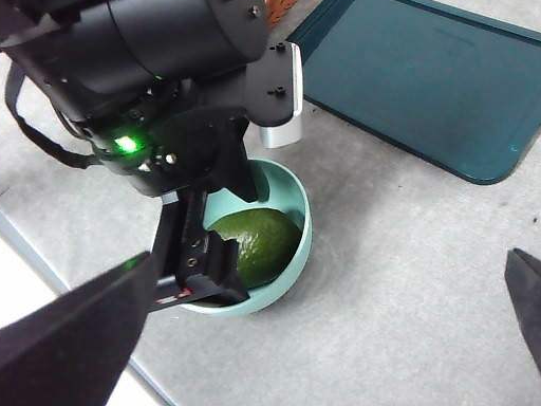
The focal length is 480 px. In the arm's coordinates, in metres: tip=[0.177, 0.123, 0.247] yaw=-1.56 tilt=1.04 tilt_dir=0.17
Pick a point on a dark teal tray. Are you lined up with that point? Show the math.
Dark teal tray: pixel (440, 78)
Spot straight below the gripper: below the picture
Error right in the picture: about 0.047 m
Error up in the picture: about 0.268 m
Picture right, in the arm's axes = (cos(yaw), sin(yaw)) = (cos(-1.56), sin(-1.56)) = (0.011, -1.000)
Picture up, in the arm's axes = (-sin(yaw), cos(yaw)) = (1.000, 0.011)
Move = error right * picture right + error up * picture up = 0.047 * (0.011, -1.000) + 0.268 * (1.000, 0.011) = (0.269, -0.044) m
Goal = tip + move = (0.177, 0.123) + (0.269, -0.044) = (0.446, 0.079) m
Length of the move = sqrt(0.269^2 + (-0.044)^2) = 0.273 m
Lined up (within 0.02 m)? 0.273 >= 0.02, so no
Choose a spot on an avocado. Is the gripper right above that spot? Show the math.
Avocado: pixel (260, 241)
Spot straight below the gripper: below the picture
Error right in the picture: about -0.094 m
Error up in the picture: about 0.097 m
Picture right, in the arm's axes = (cos(yaw), sin(yaw)) = (cos(-1.56), sin(-1.56)) = (0.011, -1.000)
Picture up, in the arm's axes = (-sin(yaw), cos(yaw)) = (1.000, 0.011)
Move = error right * picture right + error up * picture up = -0.094 * (0.011, -1.000) + 0.097 * (1.000, 0.011) = (0.096, 0.095) m
Goal = tip + move = (0.177, 0.123) + (0.096, 0.095) = (0.273, 0.218) m
Length of the move = sqrt(0.096^2 + 0.095^2) = 0.135 m
Lined up (within 0.02 m)? 0.135 >= 0.02, so no
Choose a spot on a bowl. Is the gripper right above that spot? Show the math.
Bowl: pixel (302, 215)
Spot straight below the gripper: below the picture
Error right in the picture: about -0.074 m
Error up in the picture: about 0.129 m
Picture right, in the arm's axes = (cos(yaw), sin(yaw)) = (cos(-1.56), sin(-1.56)) = (0.011, -1.000)
Picture up, in the arm's axes = (-sin(yaw), cos(yaw)) = (1.000, 0.011)
Move = error right * picture right + error up * picture up = -0.074 * (0.011, -1.000) + 0.129 * (1.000, 0.011) = (0.128, 0.075) m
Goal = tip + move = (0.177, 0.123) + (0.128, 0.075) = (0.305, 0.198) m
Length of the move = sqrt(0.128^2 + 0.075^2) = 0.148 m
Lined up (within 0.02 m)? 0.148 >= 0.02, so no
